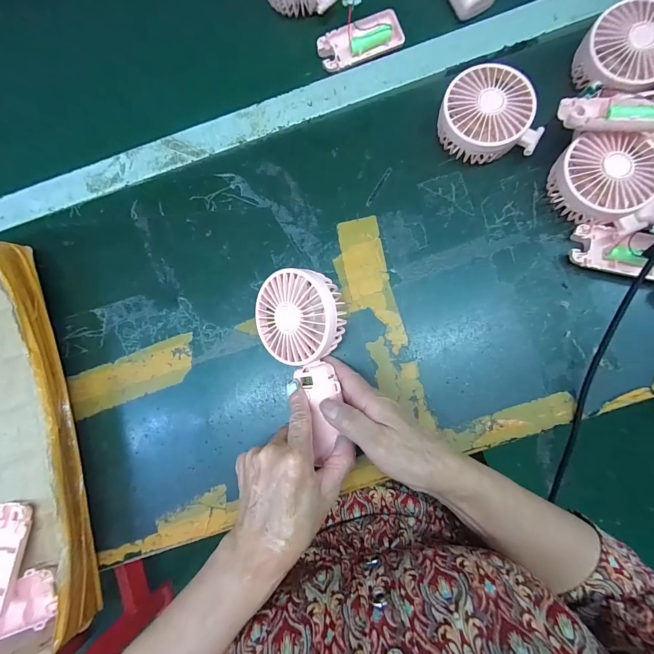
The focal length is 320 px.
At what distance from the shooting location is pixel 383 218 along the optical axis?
1.157 feet

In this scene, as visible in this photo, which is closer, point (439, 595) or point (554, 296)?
point (439, 595)

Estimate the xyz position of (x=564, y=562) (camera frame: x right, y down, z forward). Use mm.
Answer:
(184, 183, 249)

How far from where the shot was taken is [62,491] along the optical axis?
0.298 m

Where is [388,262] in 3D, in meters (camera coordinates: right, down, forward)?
(0.066, -0.070, 0.347)

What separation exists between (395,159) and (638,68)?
0.786ft

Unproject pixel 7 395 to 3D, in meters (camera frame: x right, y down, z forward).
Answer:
(-0.356, 0.077, 0.357)

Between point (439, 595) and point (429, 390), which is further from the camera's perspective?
point (429, 390)

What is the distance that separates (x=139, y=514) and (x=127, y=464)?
0.053m

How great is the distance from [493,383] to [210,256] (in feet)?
1.092

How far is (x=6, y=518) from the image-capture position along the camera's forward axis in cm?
33.4

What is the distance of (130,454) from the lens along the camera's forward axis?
34.5 centimetres

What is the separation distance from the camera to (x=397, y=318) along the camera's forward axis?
1.111 feet

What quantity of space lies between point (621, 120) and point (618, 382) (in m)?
0.241

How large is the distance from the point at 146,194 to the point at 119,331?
0.163 m

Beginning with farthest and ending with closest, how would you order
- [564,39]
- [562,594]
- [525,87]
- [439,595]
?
[564,39] → [525,87] → [562,594] → [439,595]

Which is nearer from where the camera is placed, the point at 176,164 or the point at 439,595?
the point at 439,595

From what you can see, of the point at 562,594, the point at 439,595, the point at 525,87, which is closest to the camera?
the point at 439,595

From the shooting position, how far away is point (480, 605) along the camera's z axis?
0.205 meters

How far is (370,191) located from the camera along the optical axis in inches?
14.08

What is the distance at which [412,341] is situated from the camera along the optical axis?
0.335 meters

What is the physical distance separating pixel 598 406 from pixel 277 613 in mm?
335

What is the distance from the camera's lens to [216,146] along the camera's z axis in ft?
1.219
